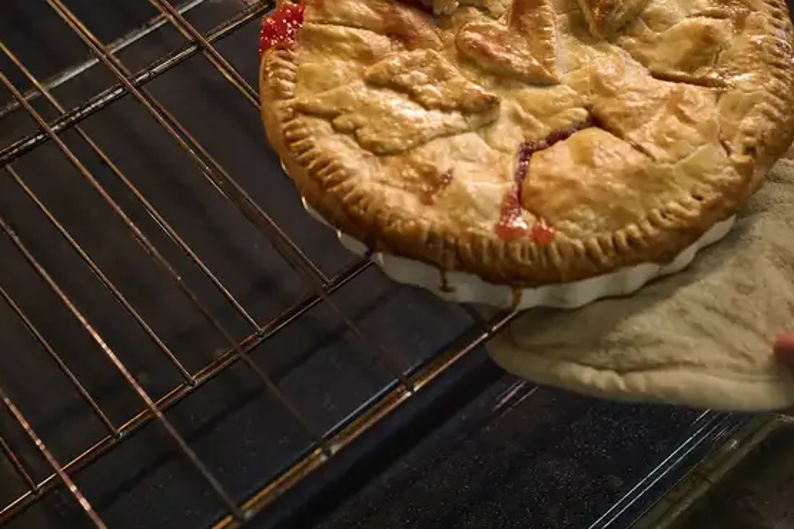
Seen from the camera, the pie top crust located at (527, 70) lies at a depth of 85.0 centimetres.
Seen from the camera, the beige fabric pot holder lies at a depth of 82.4 centimetres.
Seen from the camera, the white ceramic pie dish lies at a depth of 80.6 centimetres.
Seen from the camera, the surface at (90, 250) lies at a depth of 105.5 centimetres.
Seen from the camera, the heart-shaped crust cutout located at (517, 42) lies at a depth of 86.4 centimetres.
Seen from the camera, the surface at (158, 163) lies at a depth of 110.4 centimetres.
